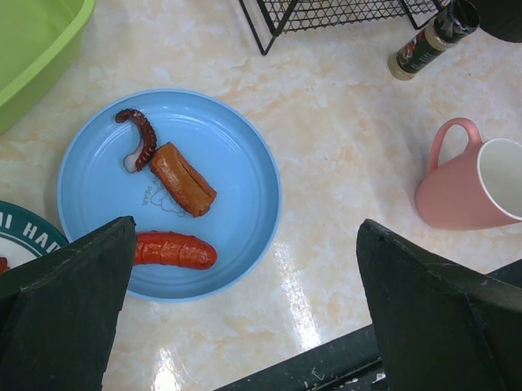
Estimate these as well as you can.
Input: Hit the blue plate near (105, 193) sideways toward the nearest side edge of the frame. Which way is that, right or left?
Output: Left.
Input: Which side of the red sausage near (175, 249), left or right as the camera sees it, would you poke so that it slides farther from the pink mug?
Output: Right.
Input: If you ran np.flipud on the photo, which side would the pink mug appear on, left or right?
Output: Right.
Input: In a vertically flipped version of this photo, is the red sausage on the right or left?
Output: Left.
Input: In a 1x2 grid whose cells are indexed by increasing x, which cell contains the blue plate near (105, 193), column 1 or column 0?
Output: Column 0.
